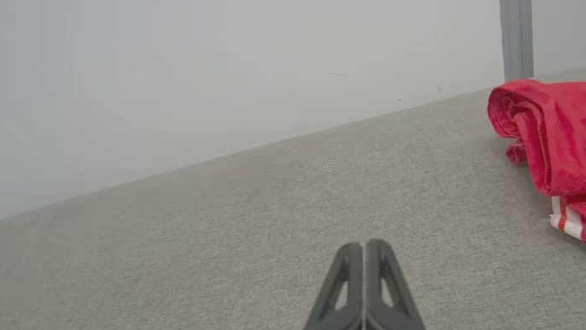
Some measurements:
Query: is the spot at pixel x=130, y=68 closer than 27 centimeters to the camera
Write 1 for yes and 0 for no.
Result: 0
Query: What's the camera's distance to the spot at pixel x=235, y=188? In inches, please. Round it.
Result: 16 inches
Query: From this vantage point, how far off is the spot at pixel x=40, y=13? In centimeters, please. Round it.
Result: 62 centimeters
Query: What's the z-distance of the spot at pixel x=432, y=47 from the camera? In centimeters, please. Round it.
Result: 62 centimeters
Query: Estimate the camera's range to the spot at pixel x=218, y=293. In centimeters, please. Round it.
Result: 28 centimeters
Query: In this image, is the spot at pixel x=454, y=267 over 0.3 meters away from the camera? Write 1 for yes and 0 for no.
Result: 0
